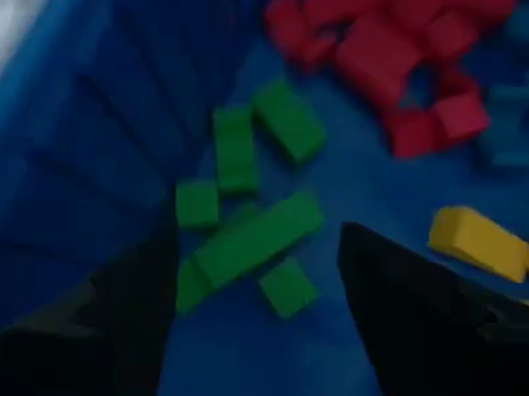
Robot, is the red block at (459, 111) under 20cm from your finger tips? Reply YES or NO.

NO

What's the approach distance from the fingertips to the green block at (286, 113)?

I'd say 8.5in.

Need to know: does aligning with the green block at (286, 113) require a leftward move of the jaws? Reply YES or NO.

NO

